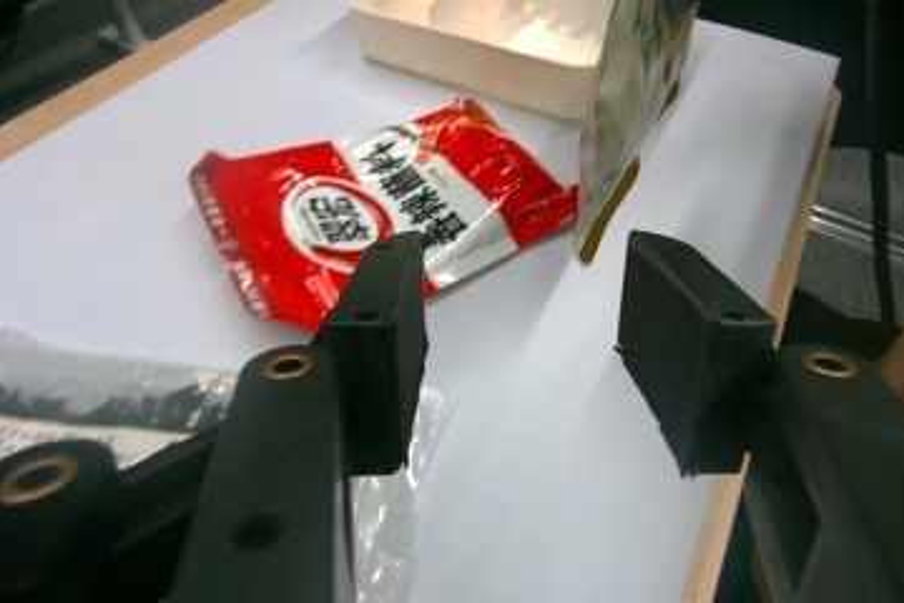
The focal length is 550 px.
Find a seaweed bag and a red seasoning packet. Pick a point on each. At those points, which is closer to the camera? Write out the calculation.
Seaweed bag: at (624, 74), depth ≈ 20.7 cm
Red seasoning packet: at (435, 177), depth ≈ 36.6 cm
Compare the depths: 20.7 < 36.6
Closer to the camera: seaweed bag
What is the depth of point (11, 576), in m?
0.049
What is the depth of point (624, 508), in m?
0.251
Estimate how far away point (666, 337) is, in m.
0.092
